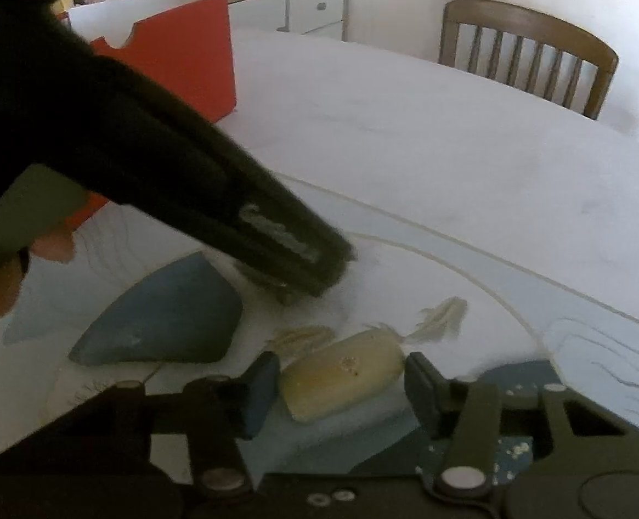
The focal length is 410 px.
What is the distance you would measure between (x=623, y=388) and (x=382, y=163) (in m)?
0.212

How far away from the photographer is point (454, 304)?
7.64 inches

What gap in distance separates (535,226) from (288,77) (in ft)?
0.959

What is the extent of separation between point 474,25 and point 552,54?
0.690 ft

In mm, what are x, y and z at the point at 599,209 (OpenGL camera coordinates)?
(207, 38, -251)

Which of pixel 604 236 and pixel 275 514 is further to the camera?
pixel 604 236

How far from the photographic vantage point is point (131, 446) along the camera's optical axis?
6.3 centimetres

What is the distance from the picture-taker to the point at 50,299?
195 millimetres

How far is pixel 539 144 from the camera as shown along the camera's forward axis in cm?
31.3

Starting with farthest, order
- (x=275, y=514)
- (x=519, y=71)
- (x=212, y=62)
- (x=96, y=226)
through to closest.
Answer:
(x=519, y=71), (x=212, y=62), (x=96, y=226), (x=275, y=514)

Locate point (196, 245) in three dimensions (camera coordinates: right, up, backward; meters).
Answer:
(-0.069, 0.008, -0.224)

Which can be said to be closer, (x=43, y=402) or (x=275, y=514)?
(x=275, y=514)

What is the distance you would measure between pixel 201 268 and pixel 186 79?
15.7 cm

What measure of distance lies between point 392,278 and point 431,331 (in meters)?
0.036

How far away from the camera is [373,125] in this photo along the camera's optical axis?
32.2cm

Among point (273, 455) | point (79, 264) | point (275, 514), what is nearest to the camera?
point (275, 514)

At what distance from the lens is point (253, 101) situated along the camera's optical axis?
1.172 feet

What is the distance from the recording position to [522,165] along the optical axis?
11.23 inches

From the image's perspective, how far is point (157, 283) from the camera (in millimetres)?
204

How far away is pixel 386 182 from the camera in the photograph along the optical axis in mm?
264

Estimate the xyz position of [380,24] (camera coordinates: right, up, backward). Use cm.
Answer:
(16.9, 68.6, -104.2)

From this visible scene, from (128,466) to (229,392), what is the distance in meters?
0.042

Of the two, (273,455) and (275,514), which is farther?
(273,455)
